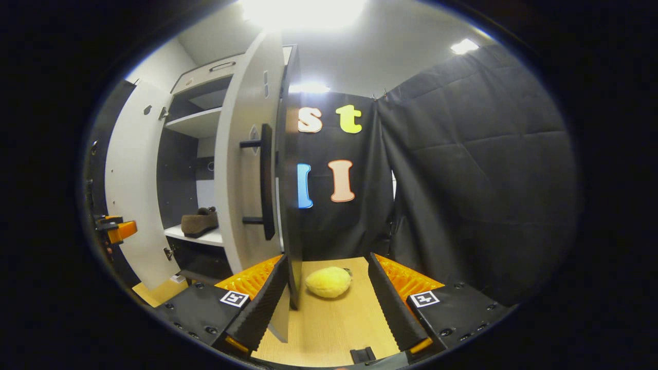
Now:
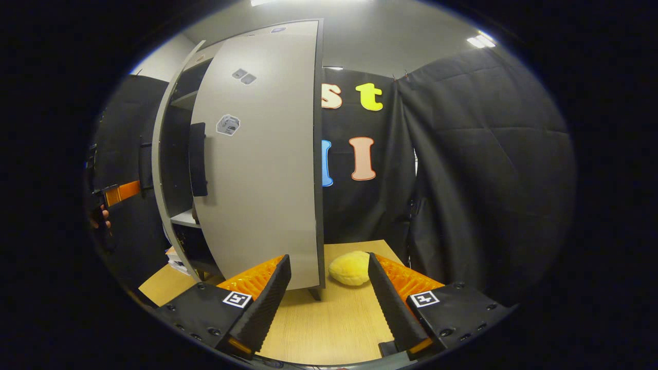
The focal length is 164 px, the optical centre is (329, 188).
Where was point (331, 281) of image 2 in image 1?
[307, 294]
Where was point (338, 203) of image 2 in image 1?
[318, 223]
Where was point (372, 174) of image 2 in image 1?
[351, 196]
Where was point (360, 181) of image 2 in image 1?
[339, 202]
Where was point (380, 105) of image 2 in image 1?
[359, 127]
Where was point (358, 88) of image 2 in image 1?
[338, 111]
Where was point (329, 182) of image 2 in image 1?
[308, 204]
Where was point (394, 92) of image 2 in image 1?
[373, 112]
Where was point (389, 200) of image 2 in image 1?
[368, 219]
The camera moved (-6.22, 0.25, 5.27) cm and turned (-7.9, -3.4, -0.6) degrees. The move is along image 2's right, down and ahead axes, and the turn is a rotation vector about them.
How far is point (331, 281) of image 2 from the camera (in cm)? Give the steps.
Match in image 1: (307, 294)
Lens distortion: too large to triangulate
Estimated depth ≈ 53.3 cm
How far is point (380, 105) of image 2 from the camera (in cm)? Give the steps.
Match in image 1: (359, 127)
Lens distortion: too large to triangulate
Estimated depth ≈ 91.5 cm
